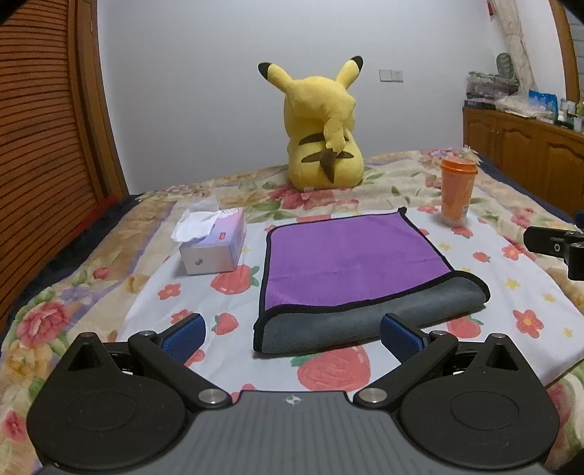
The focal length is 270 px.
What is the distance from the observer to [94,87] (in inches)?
47.52

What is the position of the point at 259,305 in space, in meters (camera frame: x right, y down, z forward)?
(-0.048, 0.070, 0.363)

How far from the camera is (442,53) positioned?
4.418 feet

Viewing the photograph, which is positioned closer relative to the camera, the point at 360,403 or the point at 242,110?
the point at 360,403

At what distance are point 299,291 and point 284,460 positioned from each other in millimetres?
341

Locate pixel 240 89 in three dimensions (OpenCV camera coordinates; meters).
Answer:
(-0.351, -1.051, 1.492)

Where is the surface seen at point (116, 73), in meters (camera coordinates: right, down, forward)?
(-1.263, -1.273, 1.292)

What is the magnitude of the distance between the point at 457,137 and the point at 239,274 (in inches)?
80.78

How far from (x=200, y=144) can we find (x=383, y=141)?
1264 mm

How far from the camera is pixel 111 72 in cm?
127.7

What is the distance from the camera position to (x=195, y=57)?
4.395 feet

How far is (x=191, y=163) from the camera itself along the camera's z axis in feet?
5.632

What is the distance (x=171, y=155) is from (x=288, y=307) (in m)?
1.779

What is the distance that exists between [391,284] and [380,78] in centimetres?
171.0

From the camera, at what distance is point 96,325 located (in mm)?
362

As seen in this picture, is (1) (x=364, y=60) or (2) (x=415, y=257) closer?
(2) (x=415, y=257)

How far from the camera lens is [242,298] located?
0.388 meters

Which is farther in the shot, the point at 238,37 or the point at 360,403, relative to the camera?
the point at 238,37

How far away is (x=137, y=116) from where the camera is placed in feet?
4.886

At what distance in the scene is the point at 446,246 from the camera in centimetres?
44.3

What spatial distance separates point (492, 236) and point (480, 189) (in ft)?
1.195

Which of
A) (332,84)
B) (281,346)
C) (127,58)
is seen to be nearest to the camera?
(281,346)

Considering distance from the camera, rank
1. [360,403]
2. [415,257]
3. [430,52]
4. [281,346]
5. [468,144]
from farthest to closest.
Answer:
[468,144]
[430,52]
[415,257]
[281,346]
[360,403]
